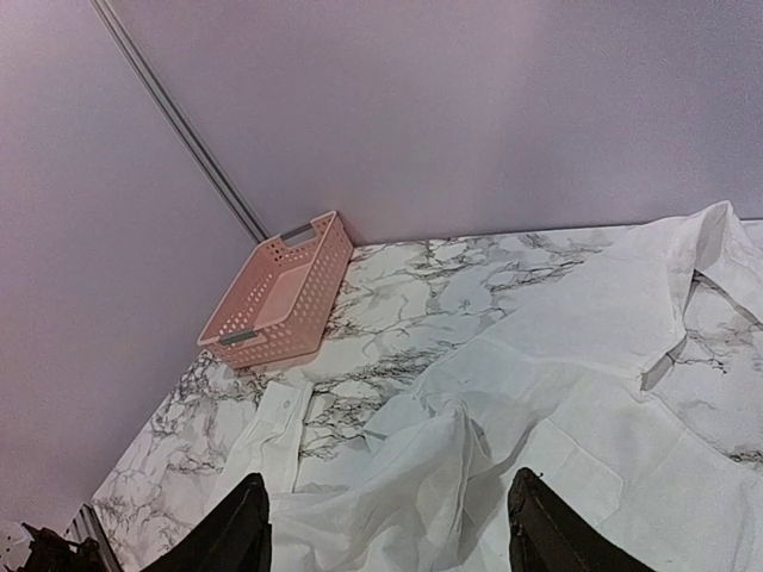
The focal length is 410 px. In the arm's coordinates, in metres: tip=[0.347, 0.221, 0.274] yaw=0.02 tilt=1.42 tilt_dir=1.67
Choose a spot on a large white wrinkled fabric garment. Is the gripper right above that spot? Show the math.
Large white wrinkled fabric garment: at (541, 393)
Spot straight below the gripper: below the image
Error right in the image ~ 0.041 m
Error up in the image ~ 0.180 m
Image right, in the arm's axes = (cos(yaw), sin(yaw)) = (cos(0.02), sin(0.02)) = (1.000, 0.020)
Image up, in the arm's axes = (-sin(yaw), cos(yaw)) = (-0.020, 1.000)
Move = error right * image right + error up * image up = 0.041 * (1.000, 0.020) + 0.180 * (-0.020, 1.000) = (0.037, 0.181) m
Goal = tip + move = (0.347, 0.221) + (0.037, 0.181) = (0.384, 0.402) m
Distance to move = sqrt(0.037**2 + 0.181**2) = 0.185 m
Lined up (within 0.02 m)? 0.185 >= 0.02, so no
